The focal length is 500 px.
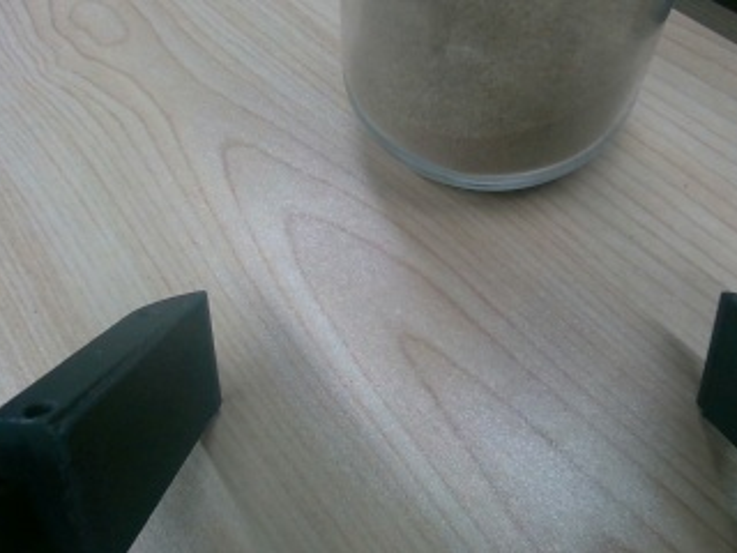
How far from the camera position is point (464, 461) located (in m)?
0.089

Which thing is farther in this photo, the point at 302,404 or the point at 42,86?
the point at 42,86

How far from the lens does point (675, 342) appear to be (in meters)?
0.094

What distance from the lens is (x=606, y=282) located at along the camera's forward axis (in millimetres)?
102

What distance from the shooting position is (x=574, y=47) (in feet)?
0.257

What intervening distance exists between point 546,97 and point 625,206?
0.129 ft

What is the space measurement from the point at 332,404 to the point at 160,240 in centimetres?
5.6

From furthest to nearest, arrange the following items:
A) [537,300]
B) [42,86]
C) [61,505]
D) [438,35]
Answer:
[42,86], [537,300], [438,35], [61,505]

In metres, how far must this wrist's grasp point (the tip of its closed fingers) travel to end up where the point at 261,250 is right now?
0.045

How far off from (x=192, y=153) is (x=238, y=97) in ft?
0.067

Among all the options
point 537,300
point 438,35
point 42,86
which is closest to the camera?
point 438,35

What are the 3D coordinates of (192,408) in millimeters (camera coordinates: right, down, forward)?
(-27, 21, 80)

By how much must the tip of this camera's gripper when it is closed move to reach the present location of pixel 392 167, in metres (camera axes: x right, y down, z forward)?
(-0.013, -0.035, 0.010)

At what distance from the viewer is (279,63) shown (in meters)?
0.141

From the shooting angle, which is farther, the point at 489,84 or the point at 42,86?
the point at 42,86

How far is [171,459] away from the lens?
0.244ft

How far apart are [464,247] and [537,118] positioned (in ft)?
0.103

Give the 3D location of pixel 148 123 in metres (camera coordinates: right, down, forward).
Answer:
(-0.056, -0.040, 0.134)

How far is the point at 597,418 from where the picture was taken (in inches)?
3.53

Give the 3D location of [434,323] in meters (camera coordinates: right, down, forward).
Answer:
(0.014, 0.010, 0.101)

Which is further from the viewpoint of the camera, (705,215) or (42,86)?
(42,86)

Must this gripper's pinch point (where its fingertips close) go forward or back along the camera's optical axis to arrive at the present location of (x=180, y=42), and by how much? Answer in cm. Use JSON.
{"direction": "forward", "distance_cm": 3.7}

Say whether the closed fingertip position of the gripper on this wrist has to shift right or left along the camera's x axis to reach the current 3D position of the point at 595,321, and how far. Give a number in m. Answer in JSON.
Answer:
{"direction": "right", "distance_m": 0.027}

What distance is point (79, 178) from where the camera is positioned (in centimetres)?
12.8

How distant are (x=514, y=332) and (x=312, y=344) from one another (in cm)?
4.1

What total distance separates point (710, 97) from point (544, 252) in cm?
6.7

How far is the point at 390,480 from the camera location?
0.089 m
